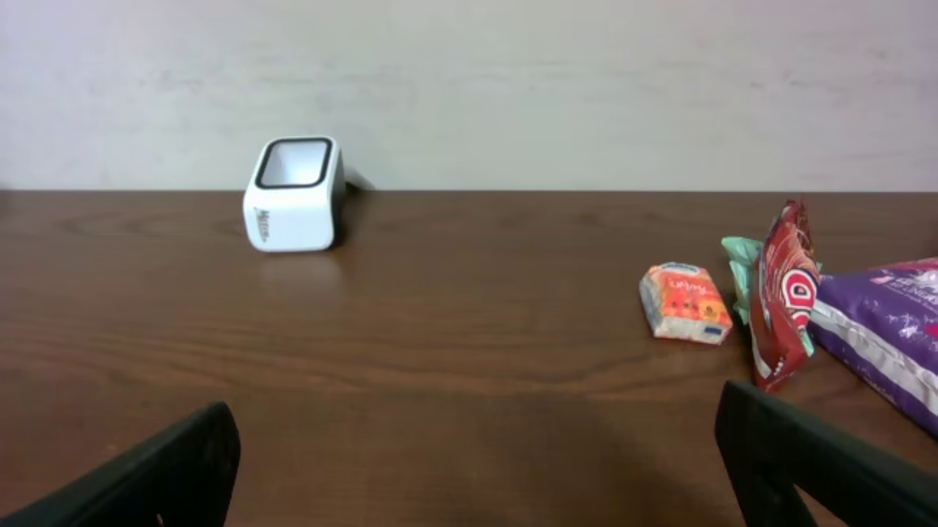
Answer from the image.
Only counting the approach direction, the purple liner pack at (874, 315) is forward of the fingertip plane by 19.3 cm.
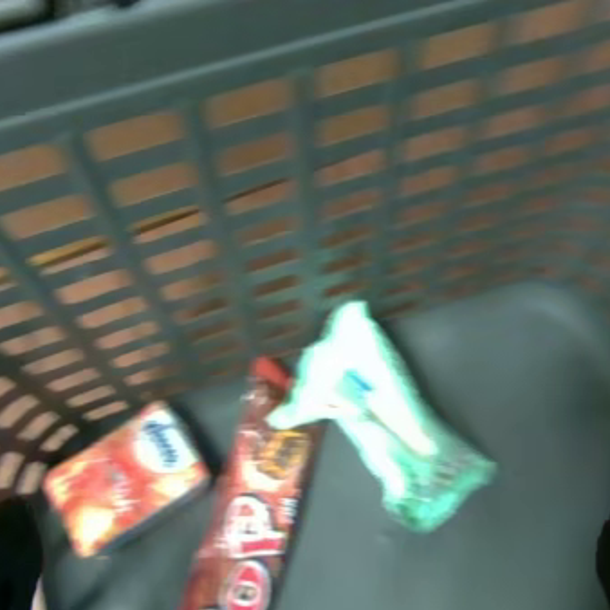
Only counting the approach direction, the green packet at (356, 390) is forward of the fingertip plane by 20.3 cm.
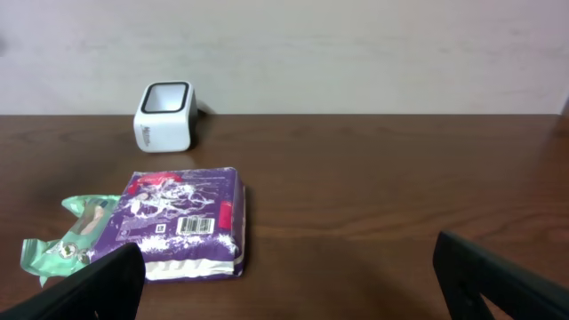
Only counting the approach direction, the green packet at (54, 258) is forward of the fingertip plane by 11.6 cm.
